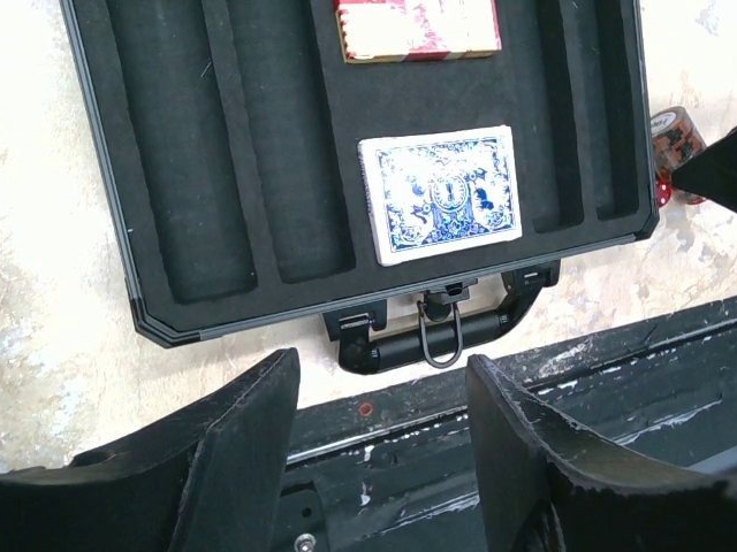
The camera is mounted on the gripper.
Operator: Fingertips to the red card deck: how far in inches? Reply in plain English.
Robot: Straight-line range from the fingertips to the red card deck: 7.4 inches.
